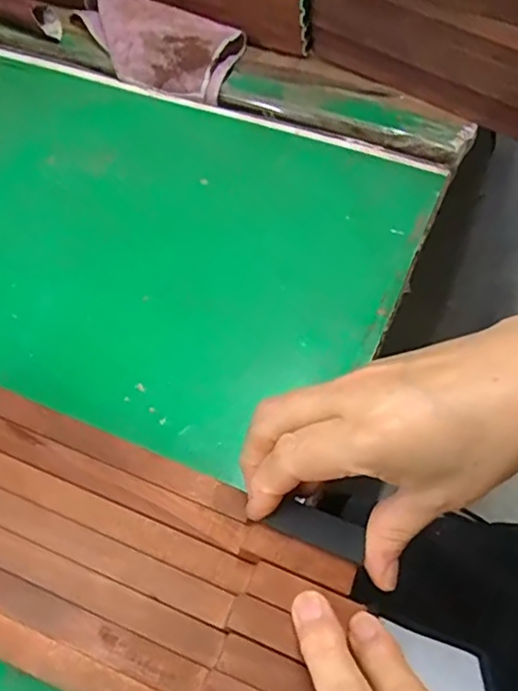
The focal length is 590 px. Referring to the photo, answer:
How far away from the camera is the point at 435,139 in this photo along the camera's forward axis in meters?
0.530

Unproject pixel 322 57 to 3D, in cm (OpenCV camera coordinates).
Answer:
(6.4, -29.0, 59.3)

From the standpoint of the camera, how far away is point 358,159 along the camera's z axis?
52.8 cm

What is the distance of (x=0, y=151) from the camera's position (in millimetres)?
529

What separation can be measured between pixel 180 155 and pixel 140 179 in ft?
0.140

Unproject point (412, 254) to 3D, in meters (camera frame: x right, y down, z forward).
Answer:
(0.119, -0.070, 0.456)

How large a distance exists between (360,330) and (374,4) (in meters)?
0.313

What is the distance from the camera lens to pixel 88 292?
1.414ft

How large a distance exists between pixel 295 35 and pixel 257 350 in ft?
1.190

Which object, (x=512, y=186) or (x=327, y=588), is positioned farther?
(x=512, y=186)

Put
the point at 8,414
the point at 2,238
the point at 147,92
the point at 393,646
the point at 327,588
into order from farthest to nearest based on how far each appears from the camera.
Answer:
the point at 147,92 > the point at 2,238 > the point at 8,414 > the point at 327,588 > the point at 393,646

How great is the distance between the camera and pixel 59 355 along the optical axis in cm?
39.4

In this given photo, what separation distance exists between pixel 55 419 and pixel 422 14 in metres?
0.453

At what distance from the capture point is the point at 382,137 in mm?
539

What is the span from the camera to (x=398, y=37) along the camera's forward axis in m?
0.530

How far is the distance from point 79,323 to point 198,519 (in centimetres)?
18.9

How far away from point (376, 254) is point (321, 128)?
0.545ft

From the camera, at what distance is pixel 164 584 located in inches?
10.50

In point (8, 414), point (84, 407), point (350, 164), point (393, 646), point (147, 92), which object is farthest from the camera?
point (147, 92)

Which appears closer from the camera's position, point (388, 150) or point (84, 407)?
point (84, 407)

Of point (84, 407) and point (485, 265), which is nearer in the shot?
point (84, 407)

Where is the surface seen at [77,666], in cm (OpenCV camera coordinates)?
(-7.5, 13.3, 24.4)

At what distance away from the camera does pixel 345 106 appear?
0.555 metres
